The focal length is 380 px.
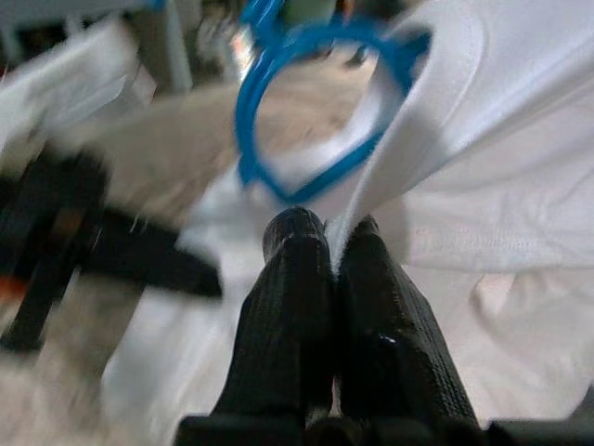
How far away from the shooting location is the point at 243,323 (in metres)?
0.064

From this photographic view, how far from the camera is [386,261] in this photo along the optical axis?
0.219 feet

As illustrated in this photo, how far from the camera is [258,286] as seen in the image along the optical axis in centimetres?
6.6

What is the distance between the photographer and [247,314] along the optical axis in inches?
2.52

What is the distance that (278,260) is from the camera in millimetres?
69

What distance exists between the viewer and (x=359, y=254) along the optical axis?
69 mm
